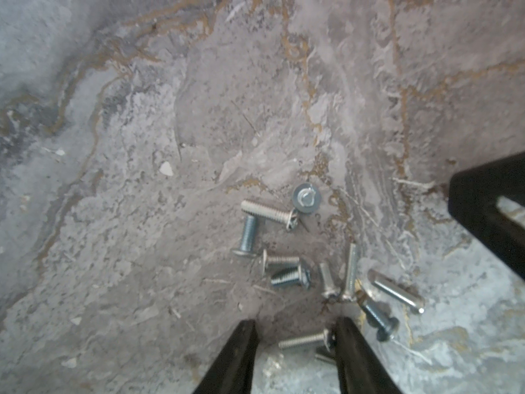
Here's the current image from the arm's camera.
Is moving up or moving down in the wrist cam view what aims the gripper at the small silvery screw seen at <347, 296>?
up

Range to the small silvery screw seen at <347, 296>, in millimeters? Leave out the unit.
91

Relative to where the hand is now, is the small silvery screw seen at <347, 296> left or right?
right

